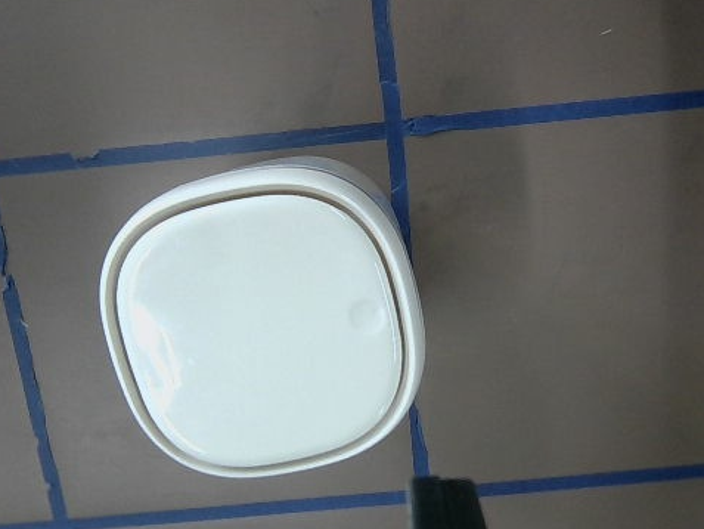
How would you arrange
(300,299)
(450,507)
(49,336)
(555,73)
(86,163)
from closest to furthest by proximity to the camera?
(450,507)
(300,299)
(555,73)
(86,163)
(49,336)

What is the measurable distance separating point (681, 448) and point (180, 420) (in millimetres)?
326

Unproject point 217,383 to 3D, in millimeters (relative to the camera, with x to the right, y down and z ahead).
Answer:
(-56, 50, 290)

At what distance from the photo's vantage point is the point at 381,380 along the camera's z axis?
0.29m

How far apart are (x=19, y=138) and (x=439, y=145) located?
24.4 cm

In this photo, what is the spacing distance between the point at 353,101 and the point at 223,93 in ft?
0.24

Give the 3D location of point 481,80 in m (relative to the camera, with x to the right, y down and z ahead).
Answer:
(0.074, -0.105, 0.388)

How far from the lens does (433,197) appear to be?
0.41 metres

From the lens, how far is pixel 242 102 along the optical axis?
1.306ft

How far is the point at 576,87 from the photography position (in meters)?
0.39

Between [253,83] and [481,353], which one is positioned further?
[481,353]

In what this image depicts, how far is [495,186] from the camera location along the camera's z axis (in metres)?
0.40

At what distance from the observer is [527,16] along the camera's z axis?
378mm

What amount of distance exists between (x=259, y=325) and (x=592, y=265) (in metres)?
0.23

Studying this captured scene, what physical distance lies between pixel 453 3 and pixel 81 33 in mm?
210

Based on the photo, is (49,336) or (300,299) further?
(49,336)

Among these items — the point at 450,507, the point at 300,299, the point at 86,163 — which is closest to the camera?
the point at 450,507

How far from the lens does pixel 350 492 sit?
45.6 cm

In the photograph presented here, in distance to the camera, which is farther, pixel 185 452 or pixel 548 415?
pixel 548 415

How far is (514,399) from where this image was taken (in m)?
0.43

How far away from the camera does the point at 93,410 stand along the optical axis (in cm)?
45.0

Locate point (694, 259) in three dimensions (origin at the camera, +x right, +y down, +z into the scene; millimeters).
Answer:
(209, -3, 405)

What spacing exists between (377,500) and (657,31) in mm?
339
